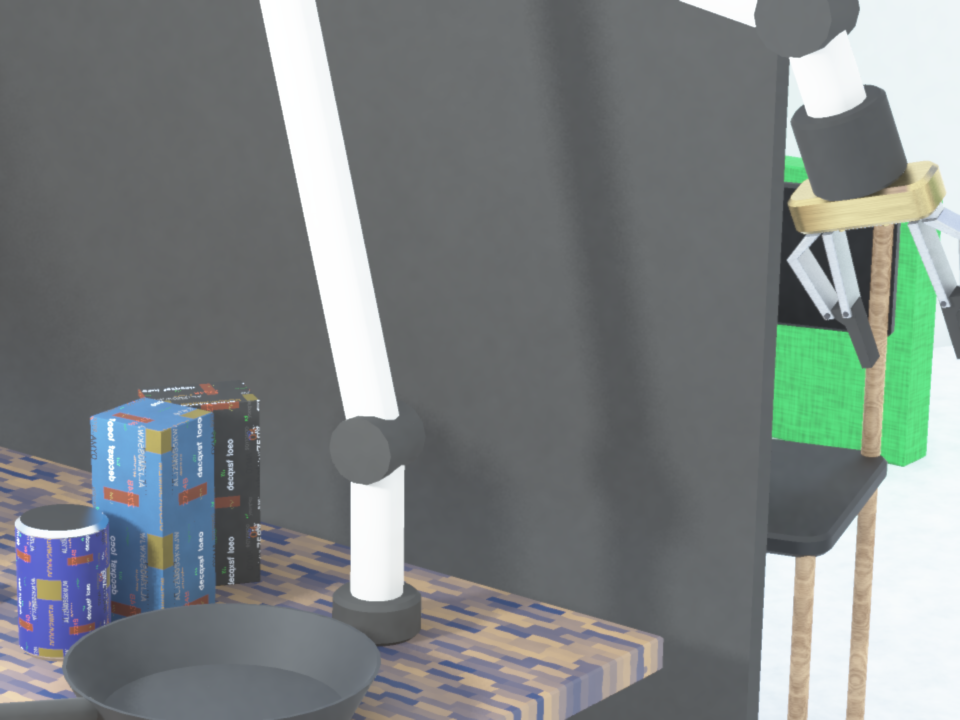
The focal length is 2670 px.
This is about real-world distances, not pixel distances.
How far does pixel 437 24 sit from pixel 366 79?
0.331ft

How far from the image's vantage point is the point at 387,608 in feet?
7.09

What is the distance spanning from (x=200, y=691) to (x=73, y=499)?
19.41 inches

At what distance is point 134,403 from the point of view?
2.20 metres

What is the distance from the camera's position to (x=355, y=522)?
2164 millimetres

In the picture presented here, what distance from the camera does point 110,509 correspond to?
2177mm

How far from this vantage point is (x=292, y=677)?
209.6cm

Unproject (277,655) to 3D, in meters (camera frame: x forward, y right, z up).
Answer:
(2.117, -0.160, -0.234)

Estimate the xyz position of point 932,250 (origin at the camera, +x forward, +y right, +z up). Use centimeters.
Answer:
(187.8, 31.8, 7.7)

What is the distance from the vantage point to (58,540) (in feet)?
6.88

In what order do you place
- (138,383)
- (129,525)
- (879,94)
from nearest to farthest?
(879,94) < (129,525) < (138,383)

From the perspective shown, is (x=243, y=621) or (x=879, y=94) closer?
(x=879, y=94)

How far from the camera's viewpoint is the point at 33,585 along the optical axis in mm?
2113

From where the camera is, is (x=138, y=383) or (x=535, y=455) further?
(x=138, y=383)

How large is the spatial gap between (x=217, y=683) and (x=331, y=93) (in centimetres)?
47.0

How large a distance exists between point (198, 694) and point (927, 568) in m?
2.91

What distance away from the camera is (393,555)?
7.109 feet
